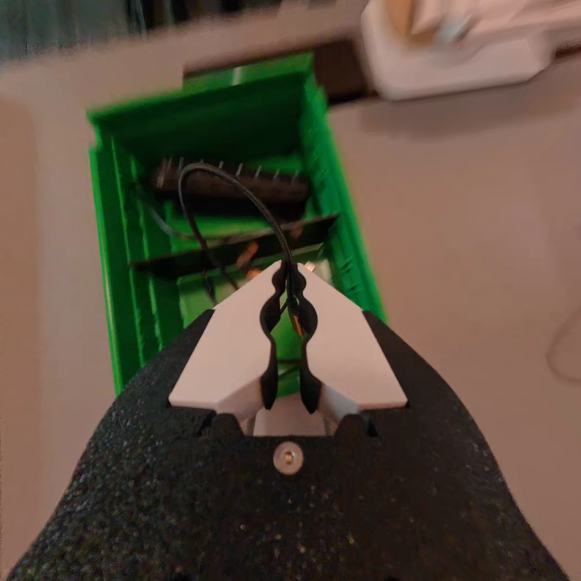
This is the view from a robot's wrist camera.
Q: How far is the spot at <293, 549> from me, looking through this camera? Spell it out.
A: thirty-nine millimetres
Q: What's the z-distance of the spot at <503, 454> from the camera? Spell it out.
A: two hundred sixty-two millimetres
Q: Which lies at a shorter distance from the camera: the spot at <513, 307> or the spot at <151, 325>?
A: the spot at <151, 325>
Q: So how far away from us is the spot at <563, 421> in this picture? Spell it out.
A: two hundred sixty-six millimetres
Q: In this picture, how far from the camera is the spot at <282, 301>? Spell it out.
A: two hundred eighty-one millimetres
